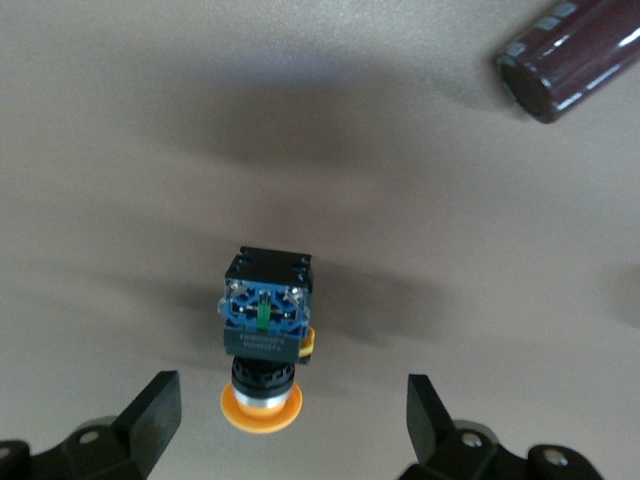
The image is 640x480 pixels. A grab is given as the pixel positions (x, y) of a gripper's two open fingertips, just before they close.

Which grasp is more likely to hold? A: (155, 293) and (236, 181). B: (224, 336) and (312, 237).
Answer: B

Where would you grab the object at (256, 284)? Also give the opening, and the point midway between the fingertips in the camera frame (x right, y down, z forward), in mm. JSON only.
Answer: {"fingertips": [[204, 286], [334, 304]], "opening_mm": 60, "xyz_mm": [-24, 24, 176]}

